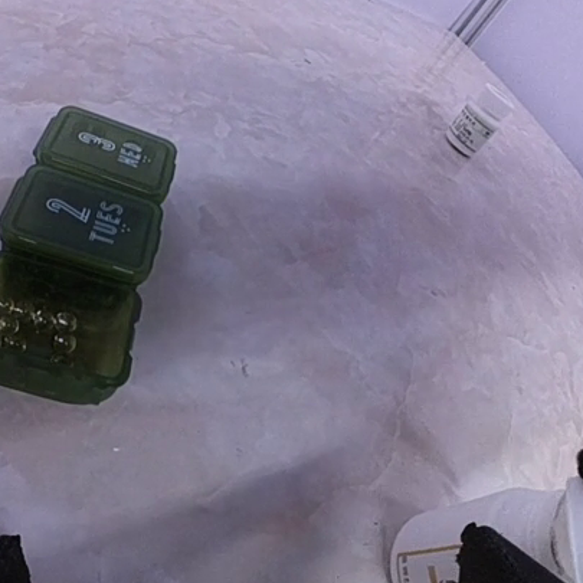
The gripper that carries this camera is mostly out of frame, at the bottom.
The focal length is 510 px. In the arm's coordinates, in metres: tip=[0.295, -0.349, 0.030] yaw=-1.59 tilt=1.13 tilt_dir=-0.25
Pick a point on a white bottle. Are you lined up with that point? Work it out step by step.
White bottle: at (513, 518)
Where the gripper would land if lowered straight down: (199, 577)
Error right in the picture ≈ 0.055 m
Error up in the picture ≈ 0.005 m
Picture right, in the arm's axes = (cos(yaw), sin(yaw)) = (cos(-1.59), sin(-1.59)) = (-0.019, -1.000)
Picture up, in the arm's axes = (-sin(yaw), cos(yaw)) = (1.000, -0.019)
Move = error right × picture right + error up × picture up = 0.055 × (-0.019, -1.000) + 0.005 × (1.000, -0.019) = (0.004, -0.055) m
New position = tip + move = (0.295, -0.349) + (0.004, -0.055) = (0.299, -0.404) m
Length of the move = √(0.004² + (-0.055)²) = 0.055 m
Lined up (within 0.02 m)? 0.055 ≥ 0.02, so no
